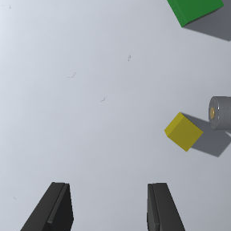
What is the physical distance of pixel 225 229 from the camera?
27.2 cm

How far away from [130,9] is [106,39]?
39 mm

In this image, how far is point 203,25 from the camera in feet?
0.761

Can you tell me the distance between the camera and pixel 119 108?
25.3 cm

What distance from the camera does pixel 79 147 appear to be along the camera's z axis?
0.263 metres

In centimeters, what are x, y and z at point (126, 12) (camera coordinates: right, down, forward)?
(1.0, -10.2, 23.5)

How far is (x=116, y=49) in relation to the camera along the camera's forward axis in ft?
0.795

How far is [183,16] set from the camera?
0.206 metres

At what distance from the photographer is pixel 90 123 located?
0.845 feet

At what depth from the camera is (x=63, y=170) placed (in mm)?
269

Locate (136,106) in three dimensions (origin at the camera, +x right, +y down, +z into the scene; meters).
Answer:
(0.021, -0.008, 0.251)

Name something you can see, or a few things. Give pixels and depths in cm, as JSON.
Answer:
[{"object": "block", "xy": [183, 132], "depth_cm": 22.8}]
